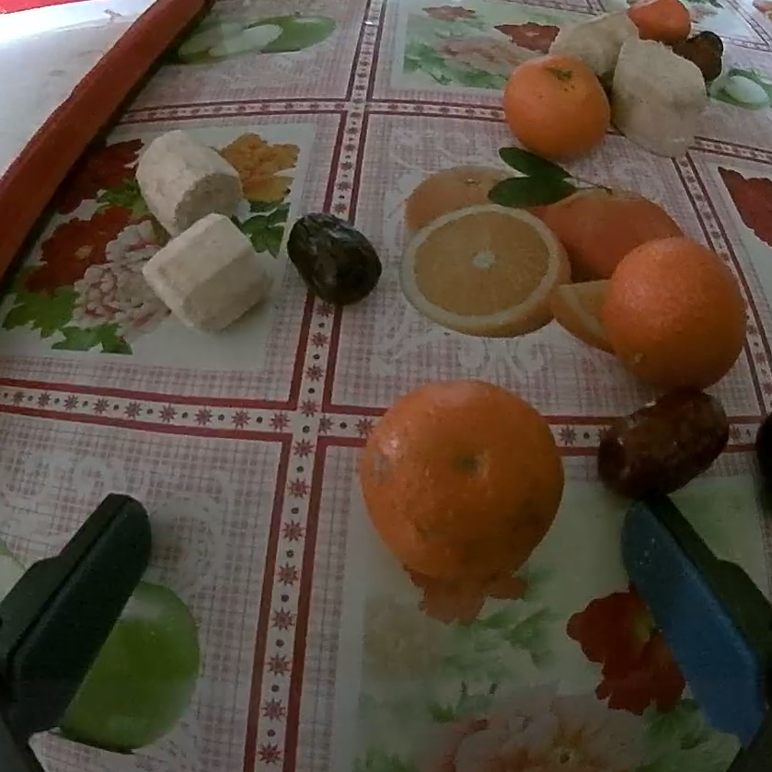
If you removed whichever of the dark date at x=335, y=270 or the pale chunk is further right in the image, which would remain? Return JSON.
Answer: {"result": "the dark date"}
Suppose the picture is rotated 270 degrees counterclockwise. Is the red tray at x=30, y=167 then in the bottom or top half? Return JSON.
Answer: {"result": "top"}
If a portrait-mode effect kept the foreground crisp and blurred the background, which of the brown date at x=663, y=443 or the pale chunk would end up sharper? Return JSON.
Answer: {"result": "the brown date"}
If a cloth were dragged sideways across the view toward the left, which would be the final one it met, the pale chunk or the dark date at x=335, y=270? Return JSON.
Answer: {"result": "the dark date"}
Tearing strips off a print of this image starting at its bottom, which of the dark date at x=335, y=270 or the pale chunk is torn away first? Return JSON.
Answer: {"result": "the dark date"}
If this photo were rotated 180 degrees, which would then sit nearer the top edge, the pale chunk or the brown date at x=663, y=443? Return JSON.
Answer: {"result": "the brown date"}
